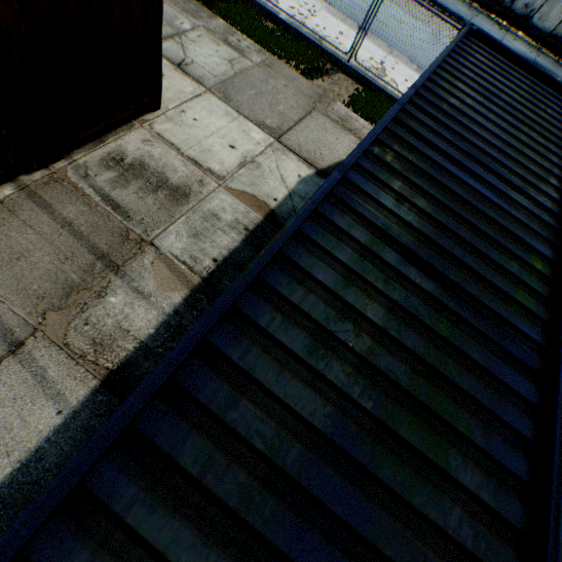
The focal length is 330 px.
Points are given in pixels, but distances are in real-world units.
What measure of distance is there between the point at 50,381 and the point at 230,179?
179 inches

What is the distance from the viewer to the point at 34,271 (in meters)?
4.60

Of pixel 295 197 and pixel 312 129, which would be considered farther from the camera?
pixel 312 129

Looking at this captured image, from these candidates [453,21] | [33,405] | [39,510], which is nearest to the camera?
[39,510]

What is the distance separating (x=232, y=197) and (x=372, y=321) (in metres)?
4.61

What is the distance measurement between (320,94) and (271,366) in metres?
9.04

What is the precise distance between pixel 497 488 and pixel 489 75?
6253mm

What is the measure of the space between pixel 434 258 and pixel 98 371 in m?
4.26

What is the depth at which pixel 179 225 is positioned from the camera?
570 cm

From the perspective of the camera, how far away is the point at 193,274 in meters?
5.37

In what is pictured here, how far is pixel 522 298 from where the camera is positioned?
3170mm

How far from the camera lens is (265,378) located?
2.06 meters

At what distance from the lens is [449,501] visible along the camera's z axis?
211 cm

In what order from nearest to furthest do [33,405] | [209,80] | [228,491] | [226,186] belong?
[228,491], [33,405], [226,186], [209,80]

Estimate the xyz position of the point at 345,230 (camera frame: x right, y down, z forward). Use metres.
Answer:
(0.56, -0.44, 2.85)

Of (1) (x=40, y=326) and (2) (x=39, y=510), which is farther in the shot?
(1) (x=40, y=326)

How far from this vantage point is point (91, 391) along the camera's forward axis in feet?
13.8

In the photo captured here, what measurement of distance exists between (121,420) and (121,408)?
6 centimetres

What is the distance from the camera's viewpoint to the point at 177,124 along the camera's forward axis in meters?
6.76

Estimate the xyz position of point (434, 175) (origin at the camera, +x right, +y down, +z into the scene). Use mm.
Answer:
(1691, -1183, 3654)

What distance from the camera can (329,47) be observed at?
34.0 feet

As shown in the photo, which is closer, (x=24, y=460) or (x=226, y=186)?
(x=24, y=460)

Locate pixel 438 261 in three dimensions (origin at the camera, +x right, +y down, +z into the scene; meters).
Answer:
(1.43, -0.19, 3.04)
